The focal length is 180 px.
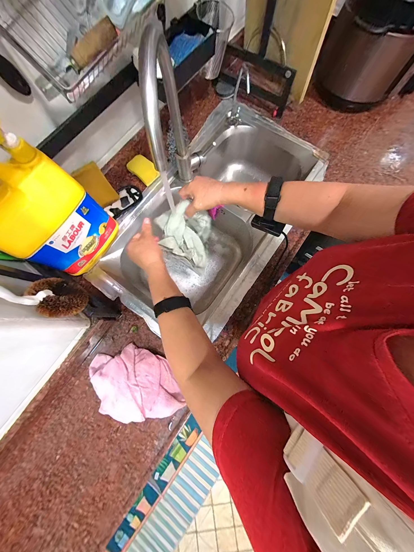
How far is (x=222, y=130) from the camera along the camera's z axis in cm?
66.3

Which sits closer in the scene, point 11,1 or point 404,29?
point 11,1

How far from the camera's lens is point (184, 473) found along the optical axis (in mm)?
1088

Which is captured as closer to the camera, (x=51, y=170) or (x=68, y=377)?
(x=51, y=170)

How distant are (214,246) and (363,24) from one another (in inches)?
28.40

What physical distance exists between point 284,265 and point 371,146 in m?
0.55

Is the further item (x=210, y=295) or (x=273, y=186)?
(x=210, y=295)

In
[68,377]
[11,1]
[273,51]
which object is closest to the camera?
[11,1]

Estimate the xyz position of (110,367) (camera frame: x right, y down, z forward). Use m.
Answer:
(-0.238, 0.226, 0.455)

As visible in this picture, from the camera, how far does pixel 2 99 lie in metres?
0.33

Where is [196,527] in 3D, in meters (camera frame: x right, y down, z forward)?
(-0.057, 1.343, 0.988)

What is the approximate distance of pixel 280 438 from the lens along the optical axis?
159mm

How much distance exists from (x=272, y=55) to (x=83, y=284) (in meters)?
0.87

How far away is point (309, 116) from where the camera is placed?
659mm

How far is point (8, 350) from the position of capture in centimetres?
30.8

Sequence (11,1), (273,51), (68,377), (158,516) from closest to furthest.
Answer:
(11,1), (68,377), (273,51), (158,516)

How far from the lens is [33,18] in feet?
0.98

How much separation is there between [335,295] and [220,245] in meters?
0.60

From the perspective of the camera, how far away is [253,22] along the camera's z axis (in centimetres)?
52.2

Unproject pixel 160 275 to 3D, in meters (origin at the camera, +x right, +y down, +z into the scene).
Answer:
(-0.088, -0.002, 0.345)

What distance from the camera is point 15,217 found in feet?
1.07

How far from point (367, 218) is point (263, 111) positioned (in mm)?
644

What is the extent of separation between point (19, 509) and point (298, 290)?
2.493ft
